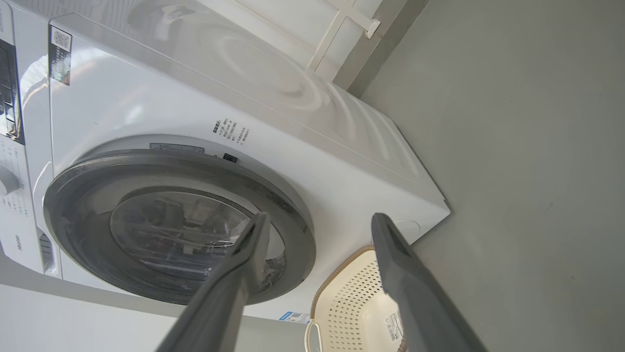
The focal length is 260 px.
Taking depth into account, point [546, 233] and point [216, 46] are 651 millimetres apart.
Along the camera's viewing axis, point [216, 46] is 491 millimetres out.
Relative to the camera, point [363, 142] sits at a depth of 553 millimetres.
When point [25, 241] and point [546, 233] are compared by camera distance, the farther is point [25, 241].
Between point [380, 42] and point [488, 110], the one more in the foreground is point [488, 110].
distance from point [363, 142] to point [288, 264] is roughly 306 millimetres
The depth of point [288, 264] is 531 millimetres.
